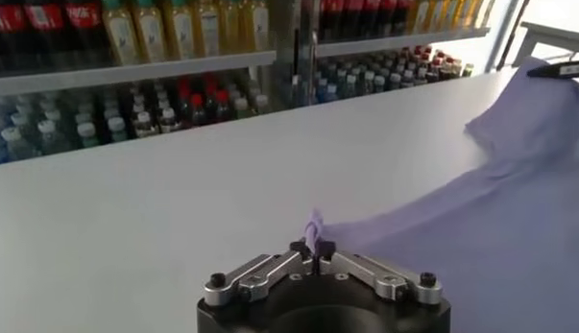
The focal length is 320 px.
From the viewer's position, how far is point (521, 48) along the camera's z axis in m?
1.205

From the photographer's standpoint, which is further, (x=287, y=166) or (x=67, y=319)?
(x=287, y=166)

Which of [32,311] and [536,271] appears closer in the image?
[32,311]

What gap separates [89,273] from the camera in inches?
9.58

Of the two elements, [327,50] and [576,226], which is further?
[327,50]

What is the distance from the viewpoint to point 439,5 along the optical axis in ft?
3.748

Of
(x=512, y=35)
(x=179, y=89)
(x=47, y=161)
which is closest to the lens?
(x=47, y=161)

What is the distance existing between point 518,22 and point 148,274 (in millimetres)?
1540

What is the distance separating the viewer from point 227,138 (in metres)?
0.406

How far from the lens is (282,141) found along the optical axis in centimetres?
40.8

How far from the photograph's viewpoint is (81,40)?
2.464 ft

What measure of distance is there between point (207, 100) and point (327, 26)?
448 mm

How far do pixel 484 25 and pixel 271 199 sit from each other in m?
1.421

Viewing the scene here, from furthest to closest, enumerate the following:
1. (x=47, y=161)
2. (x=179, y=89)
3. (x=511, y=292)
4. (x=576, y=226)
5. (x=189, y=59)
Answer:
1. (x=179, y=89)
2. (x=189, y=59)
3. (x=47, y=161)
4. (x=576, y=226)
5. (x=511, y=292)

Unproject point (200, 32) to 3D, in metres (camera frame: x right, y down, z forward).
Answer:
(-0.238, -0.359, 0.849)

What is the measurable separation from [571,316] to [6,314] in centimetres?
39.6

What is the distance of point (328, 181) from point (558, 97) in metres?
0.303

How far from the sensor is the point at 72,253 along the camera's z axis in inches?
10.09

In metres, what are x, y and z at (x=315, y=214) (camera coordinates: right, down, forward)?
(0.024, 0.044, 0.289)

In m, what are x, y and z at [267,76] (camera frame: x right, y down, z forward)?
(-0.076, -0.312, 1.103)

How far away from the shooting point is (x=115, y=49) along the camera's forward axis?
2.576 feet

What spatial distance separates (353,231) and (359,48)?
0.926 metres

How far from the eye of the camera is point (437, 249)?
27.7 cm
